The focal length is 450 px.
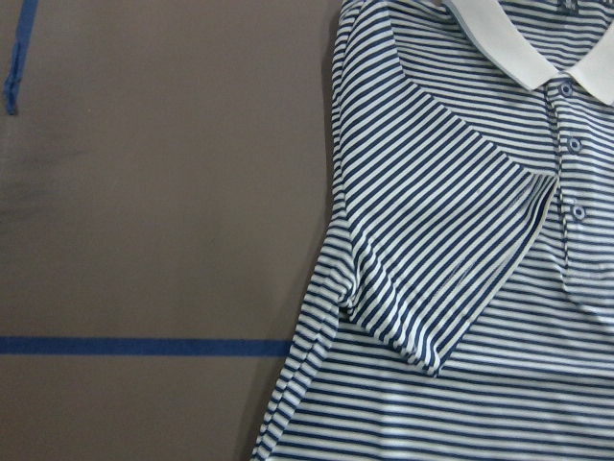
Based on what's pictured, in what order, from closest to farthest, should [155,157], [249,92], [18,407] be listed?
[18,407] → [155,157] → [249,92]

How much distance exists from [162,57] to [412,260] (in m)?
0.219

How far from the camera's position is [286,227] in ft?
0.940

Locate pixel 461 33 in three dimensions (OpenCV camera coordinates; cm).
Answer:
(12.0, -15.6, 34.7)

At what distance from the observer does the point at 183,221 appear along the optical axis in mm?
278

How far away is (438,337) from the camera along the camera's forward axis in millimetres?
270

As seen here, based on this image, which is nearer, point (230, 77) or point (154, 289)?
point (154, 289)

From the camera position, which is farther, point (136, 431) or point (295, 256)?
point (295, 256)

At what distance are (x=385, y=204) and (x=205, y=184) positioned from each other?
0.381ft

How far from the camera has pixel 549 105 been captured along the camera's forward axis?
33.4cm

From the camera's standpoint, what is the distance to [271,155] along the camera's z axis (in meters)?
0.299

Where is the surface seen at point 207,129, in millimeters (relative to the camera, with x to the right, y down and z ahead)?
(-67, -69, 298)

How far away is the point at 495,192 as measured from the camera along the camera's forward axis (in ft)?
0.998

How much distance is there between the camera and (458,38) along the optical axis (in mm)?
346

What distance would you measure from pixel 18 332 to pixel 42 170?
3.89 inches

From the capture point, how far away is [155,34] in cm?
31.4

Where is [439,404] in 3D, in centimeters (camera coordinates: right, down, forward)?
(7.8, 10.1, 26.3)

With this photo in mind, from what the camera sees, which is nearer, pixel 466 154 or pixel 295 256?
pixel 295 256

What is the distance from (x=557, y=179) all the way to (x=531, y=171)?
1.8cm

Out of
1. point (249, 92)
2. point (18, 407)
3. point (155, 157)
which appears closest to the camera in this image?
point (18, 407)

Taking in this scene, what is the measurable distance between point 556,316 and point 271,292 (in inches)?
7.21

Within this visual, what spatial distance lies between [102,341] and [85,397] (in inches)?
1.19

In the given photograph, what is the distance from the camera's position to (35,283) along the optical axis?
25.8 centimetres
